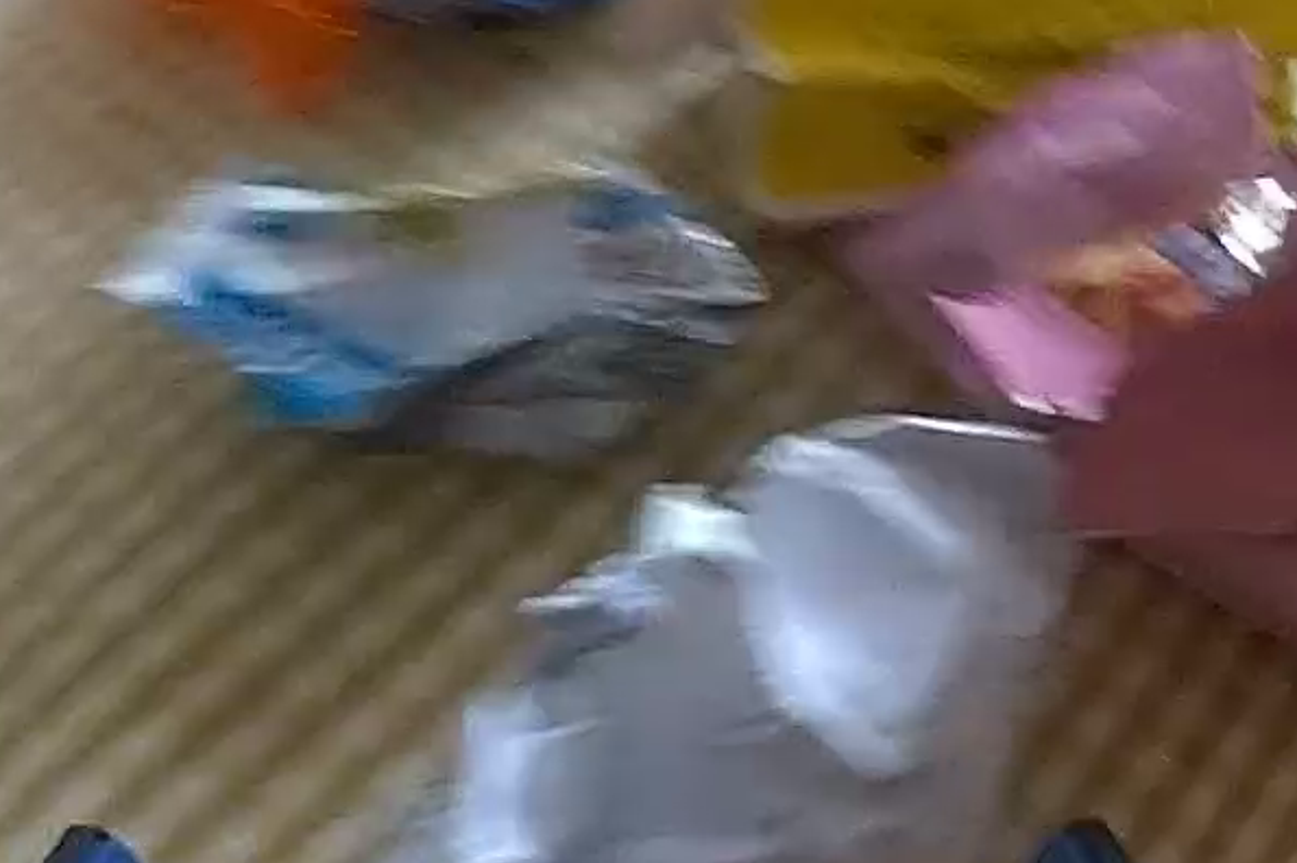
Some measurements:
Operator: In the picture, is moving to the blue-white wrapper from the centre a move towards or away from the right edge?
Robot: away from
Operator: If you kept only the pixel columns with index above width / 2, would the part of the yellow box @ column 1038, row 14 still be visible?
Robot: yes
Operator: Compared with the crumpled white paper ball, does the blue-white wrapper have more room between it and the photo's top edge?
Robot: no
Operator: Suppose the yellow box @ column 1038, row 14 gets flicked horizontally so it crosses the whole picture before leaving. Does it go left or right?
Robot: left
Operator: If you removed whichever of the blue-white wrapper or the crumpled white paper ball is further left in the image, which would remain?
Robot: the crumpled white paper ball
